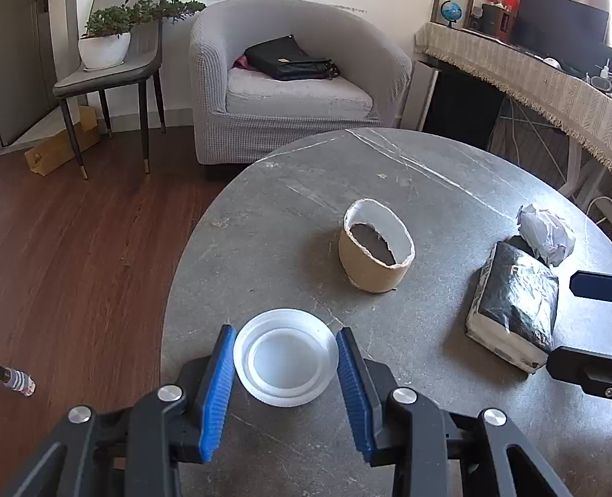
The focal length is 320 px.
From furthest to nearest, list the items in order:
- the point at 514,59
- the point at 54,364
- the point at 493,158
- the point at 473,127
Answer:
the point at 473,127 → the point at 514,59 → the point at 54,364 → the point at 493,158

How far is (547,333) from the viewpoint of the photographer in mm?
122

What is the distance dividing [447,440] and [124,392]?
68.9cm

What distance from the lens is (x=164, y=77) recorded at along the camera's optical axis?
123.9 cm

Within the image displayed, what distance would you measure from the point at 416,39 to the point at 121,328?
5.815 ft

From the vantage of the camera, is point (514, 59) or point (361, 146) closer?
point (361, 146)

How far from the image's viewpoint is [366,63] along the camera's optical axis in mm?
956

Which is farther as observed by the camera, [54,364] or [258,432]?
[54,364]

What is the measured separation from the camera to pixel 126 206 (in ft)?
3.17

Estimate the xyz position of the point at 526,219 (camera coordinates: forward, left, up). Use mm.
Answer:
(197, -170, 23)

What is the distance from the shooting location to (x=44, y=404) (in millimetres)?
458

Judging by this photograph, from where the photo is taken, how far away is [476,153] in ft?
1.10

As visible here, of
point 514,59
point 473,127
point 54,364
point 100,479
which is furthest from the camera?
point 473,127

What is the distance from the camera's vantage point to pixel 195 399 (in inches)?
2.91

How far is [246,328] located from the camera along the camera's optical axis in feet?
0.39

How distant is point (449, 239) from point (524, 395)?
4.56 inches

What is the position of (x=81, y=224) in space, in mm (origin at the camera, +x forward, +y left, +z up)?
(877, 768, 88)

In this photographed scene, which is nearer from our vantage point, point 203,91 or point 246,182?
point 246,182

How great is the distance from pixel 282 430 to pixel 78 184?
1.35 meters

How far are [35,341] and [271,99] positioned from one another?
3.153 feet

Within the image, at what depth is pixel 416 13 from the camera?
47.24 inches

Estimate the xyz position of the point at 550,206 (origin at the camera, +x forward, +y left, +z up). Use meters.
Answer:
(0.281, -0.286, 0.050)

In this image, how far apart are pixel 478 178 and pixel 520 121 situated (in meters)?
1.47
